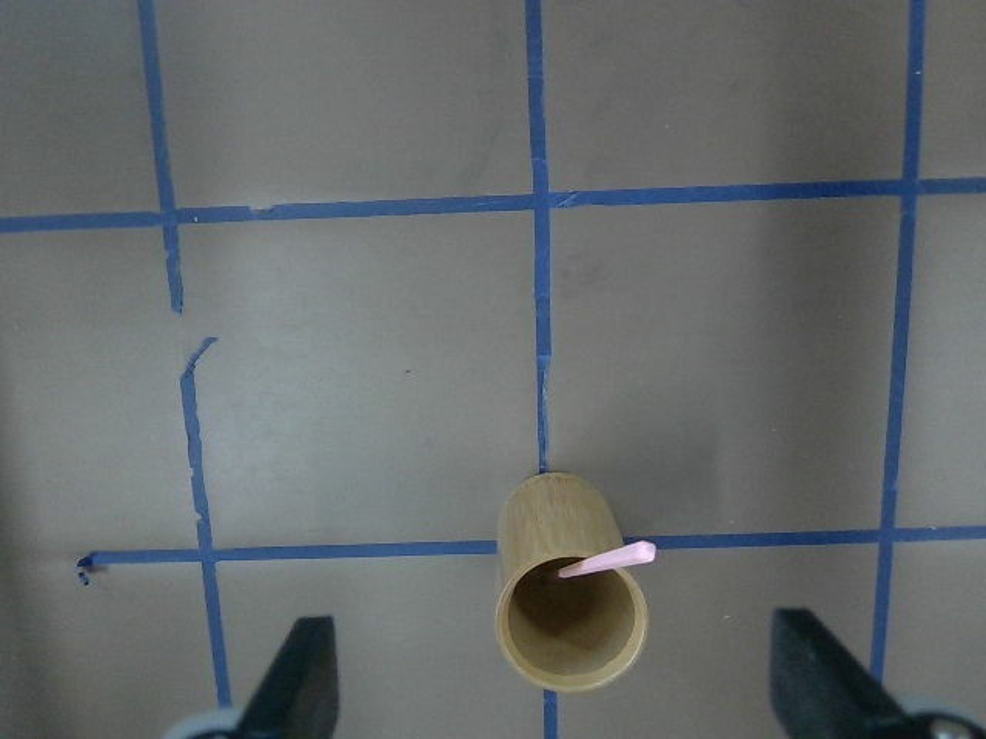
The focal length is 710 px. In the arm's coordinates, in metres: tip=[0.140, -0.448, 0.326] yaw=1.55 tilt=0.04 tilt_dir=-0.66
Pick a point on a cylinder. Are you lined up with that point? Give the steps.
Cylinder: at (573, 631)
Going straight down, the gripper lands at: (526, 395)
Offset right in the picture ~ 0.026 m
Offset up in the picture ~ -0.130 m
Picture right, in the arm's axes = (cos(yaw), sin(yaw)) = (cos(1.55), sin(1.55)) = (0.021, 1.000)
Picture up, in the arm's axes = (-sin(yaw), cos(yaw)) = (-1.000, 0.021)
Move = offset right * picture right + offset up * picture up = 0.026 * (0.021, 1.000) + (-0.130) * (-1.000, 0.021) = (0.131, 0.023) m
Goal = tip + move = (0.140, -0.448) + (0.131, 0.023) = (0.271, -0.425) m
Length of the move = sqrt(0.131**2 + 0.023**2) = 0.133 m
Lined up (within 0.02 m)? 0.133 >= 0.02, so no
